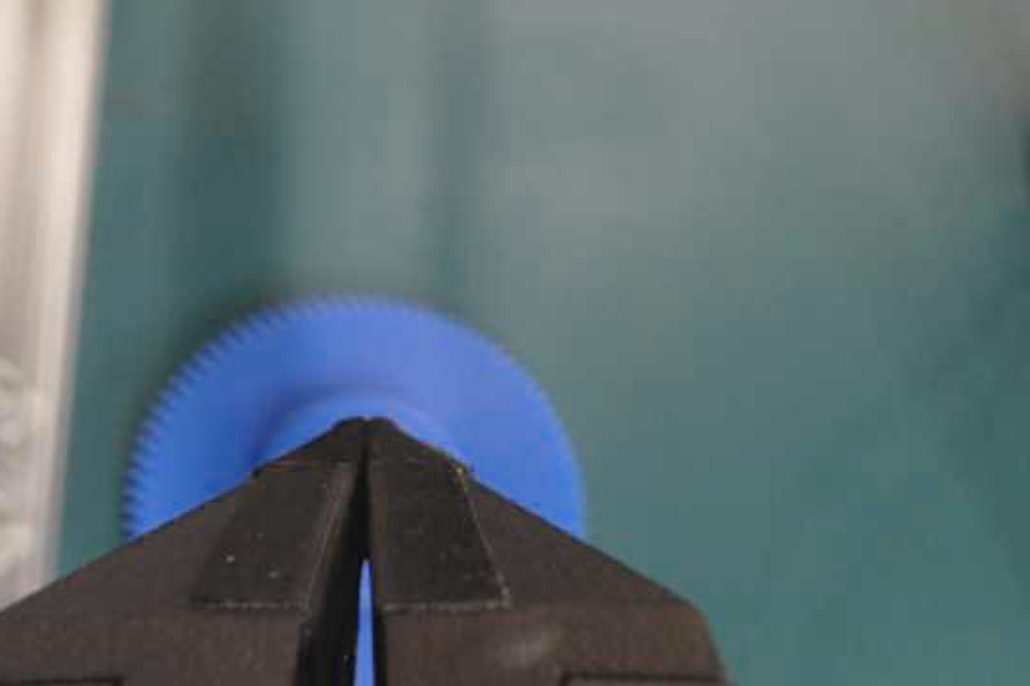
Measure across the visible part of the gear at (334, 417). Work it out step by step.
True size ≈ 11.6 cm
Endpoints: (147, 418), (556, 417)
Size in pixels = √((556 − 147)² + (418 − 417)²) = 409 px
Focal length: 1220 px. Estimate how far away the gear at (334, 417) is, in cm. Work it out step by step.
Depth = focal length × true size ÷ size in pixels = 1220 × 11.6 ÷ 409 = 34.6 cm
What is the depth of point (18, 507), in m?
0.32
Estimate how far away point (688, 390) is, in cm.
36.9
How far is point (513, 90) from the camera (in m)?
0.41
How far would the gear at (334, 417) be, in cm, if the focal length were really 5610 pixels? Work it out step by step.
Depth = focal length × true size ÷ size in pixels = 5610 × 11.6 ÷ 409 = 159.1 cm
